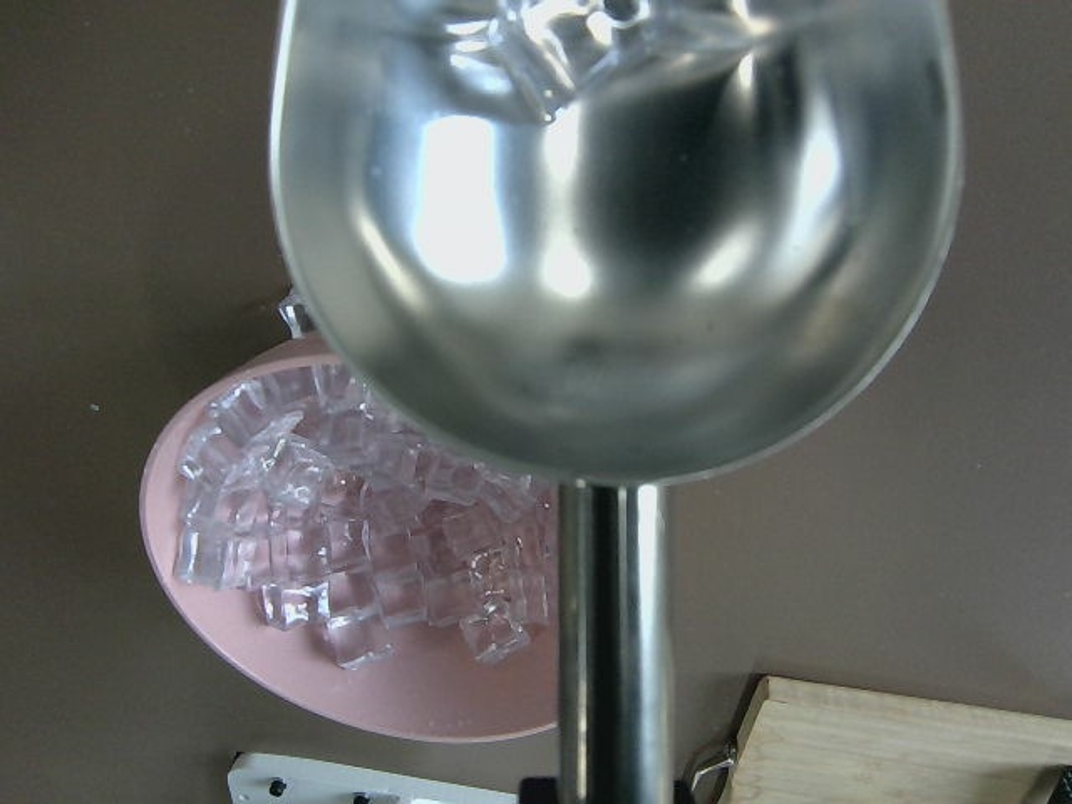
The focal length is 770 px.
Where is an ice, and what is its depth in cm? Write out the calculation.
Location: (359, 640)
Endpoints: (330, 647), (384, 628)
Size in the image = sqrt((384 - 330)**2 + (647 - 628)**2) = 57 px
Actual size ~ 2.5 cm
Depth = focal length * actual size / size in the image = 770 * 2.5 / 57 = 33.8 cm
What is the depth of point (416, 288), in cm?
11.4
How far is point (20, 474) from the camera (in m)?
0.426
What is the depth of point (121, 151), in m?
0.315
